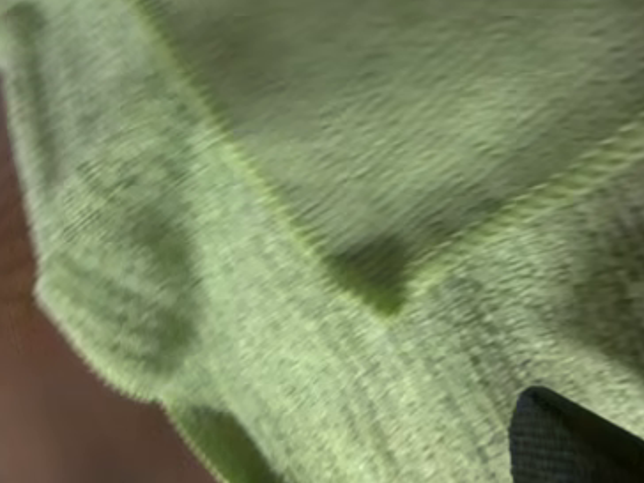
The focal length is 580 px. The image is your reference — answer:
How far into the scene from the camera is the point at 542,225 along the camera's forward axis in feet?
0.36

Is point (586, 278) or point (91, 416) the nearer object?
point (586, 278)

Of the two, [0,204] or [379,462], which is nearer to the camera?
[379,462]

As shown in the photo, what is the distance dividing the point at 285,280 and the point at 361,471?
5.8 centimetres

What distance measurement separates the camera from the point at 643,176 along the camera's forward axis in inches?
3.86

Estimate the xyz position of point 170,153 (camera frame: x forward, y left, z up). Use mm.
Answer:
(156, 42, 25)

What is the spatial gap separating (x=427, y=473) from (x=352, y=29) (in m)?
0.11

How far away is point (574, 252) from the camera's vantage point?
10.9 cm

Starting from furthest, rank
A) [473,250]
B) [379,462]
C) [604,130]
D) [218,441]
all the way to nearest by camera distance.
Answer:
[218,441] → [379,462] → [473,250] → [604,130]

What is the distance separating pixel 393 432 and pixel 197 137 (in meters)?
0.09

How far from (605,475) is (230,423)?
0.14m

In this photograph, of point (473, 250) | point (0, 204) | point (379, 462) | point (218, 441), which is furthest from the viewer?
point (0, 204)

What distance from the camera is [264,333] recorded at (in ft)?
0.55

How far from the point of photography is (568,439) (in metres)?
0.09

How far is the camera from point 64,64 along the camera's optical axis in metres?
0.17

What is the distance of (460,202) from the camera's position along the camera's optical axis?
0.12 metres

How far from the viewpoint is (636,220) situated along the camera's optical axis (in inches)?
3.97

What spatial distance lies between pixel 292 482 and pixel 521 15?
15.0 cm

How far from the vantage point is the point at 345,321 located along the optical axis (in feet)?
0.48

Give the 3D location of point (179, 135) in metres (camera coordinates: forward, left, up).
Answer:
(0.154, 0.039, 0.029)

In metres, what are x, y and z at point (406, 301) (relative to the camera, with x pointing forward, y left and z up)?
(0.126, -0.017, -0.013)

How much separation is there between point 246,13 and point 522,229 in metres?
0.08

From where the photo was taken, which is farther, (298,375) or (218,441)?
(218,441)
